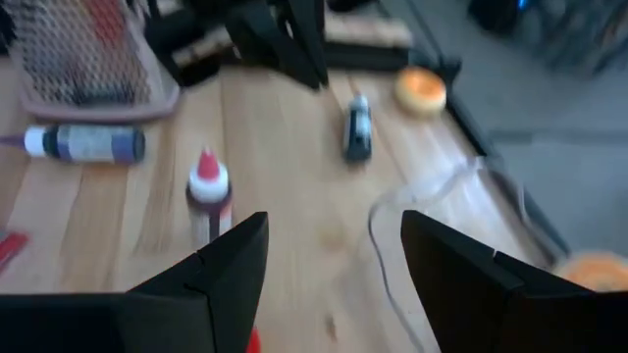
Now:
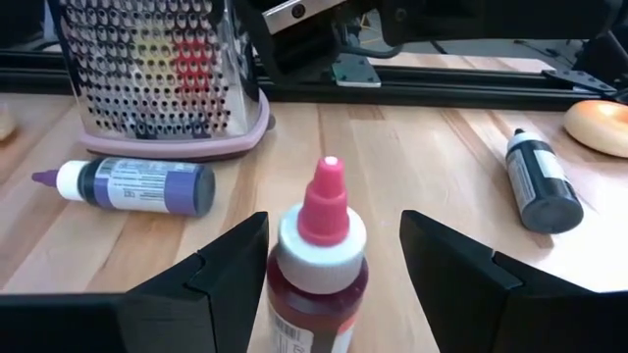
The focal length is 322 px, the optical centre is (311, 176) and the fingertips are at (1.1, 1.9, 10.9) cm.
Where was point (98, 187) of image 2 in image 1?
[62, 149]
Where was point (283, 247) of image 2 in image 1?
[191, 183]
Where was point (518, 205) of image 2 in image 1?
[343, 147]
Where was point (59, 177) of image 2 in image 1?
[26, 142]
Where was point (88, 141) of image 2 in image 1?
[35, 110]
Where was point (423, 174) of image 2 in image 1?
[291, 124]
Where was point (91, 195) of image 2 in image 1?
[56, 154]
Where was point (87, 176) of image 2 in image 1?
[51, 141]
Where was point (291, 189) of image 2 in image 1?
[200, 140]
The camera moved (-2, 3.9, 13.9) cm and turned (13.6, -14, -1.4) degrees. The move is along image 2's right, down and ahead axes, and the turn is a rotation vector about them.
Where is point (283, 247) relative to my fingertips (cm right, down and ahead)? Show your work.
Match in image 1: (191, 183)
Lens distortion: small, but the shift is too small to rely on once the turn is undone
Estimated depth ≈ 9.1 cm
Right of the camera = (x − centre x) × depth ÷ focal length = (283 − 311) × 9.1 ÷ 322 = -0.8 cm
Down from the camera = (y − centre y) × depth ÷ focal length = (247 − 176) × 9.1 ÷ 322 = 2.0 cm
From the fingertips = (right, down, depth) − fingertips = (-0.8, 2.0, 9.1) − (1.1, 1.9, 10.9) = (-1.9, 0.1, -1.8) cm
Would the fingertips close on that exact spot? yes
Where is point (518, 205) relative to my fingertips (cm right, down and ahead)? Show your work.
Match in image 1: (343, 147)
Lens distortion: small
Without the rotation = (343, 147) rotated by (-13.6, 14, 1.4) degrees = (427, 227)
Shift in x = 427 − 518 = -91 px
Pixels from centre = 427 − 311 = 116 px
Depth = (focal length × move right − pixels from centre × move ahead) ÷ shift = (322 × (-2) − 116 × 13.9) ÷ (-91) = (-644 − 1612.4) ÷ (-91) = -2256.4 ÷ (-91) = 24.8 cm
Right of the camera ≈ 16.2 cm
Down from the camera ≈ 2.3 cm
From the fingertips = (right, down, depth) − fingertips = (16.2, 2.3, 24.8) − (1.1, 1.9, 10.9) = (15.1, 0.4, 13.9) cm
Would the fingertips close on that exact spot? no
